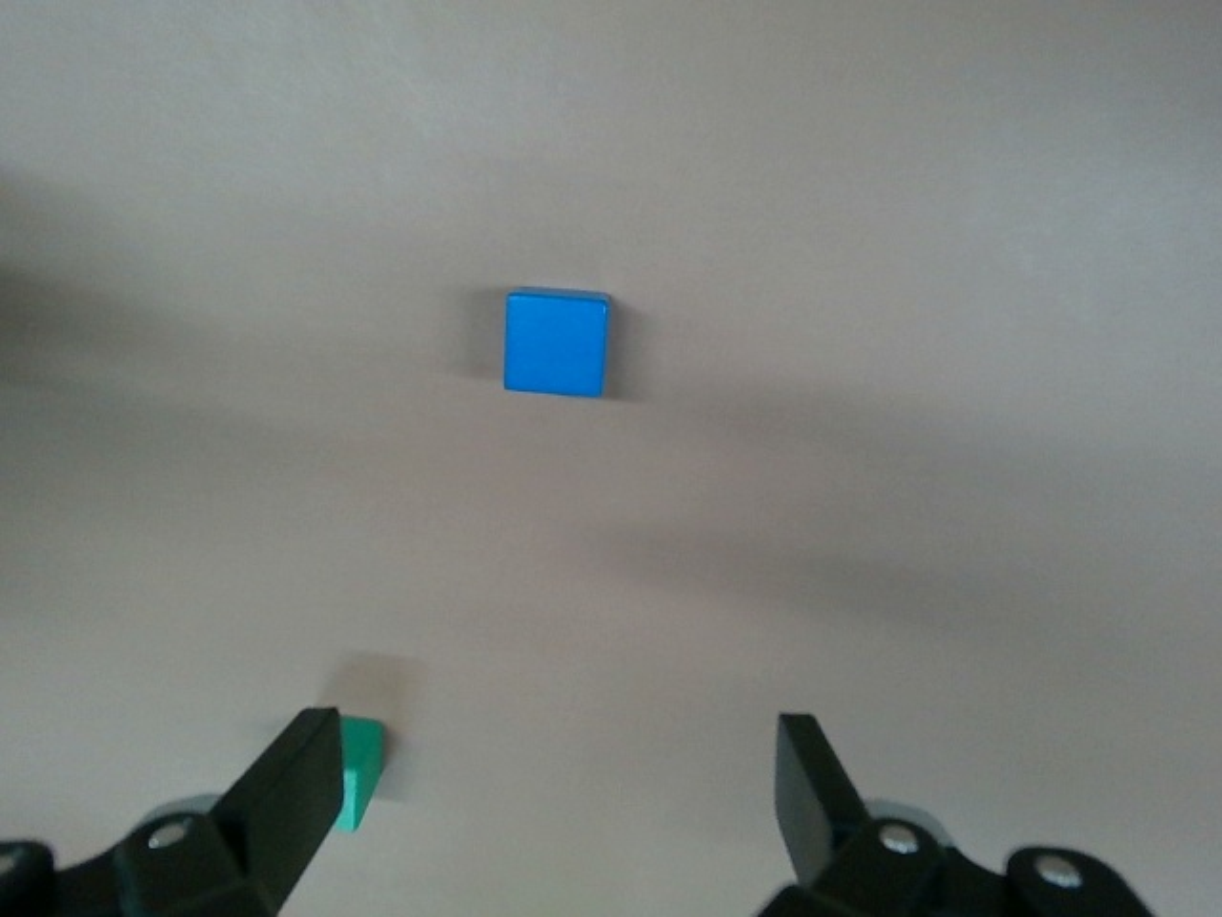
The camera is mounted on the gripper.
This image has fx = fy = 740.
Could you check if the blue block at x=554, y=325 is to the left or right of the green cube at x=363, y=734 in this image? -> right
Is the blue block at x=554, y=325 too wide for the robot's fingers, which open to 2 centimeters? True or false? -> True
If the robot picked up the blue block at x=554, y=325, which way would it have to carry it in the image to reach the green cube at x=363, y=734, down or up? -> down
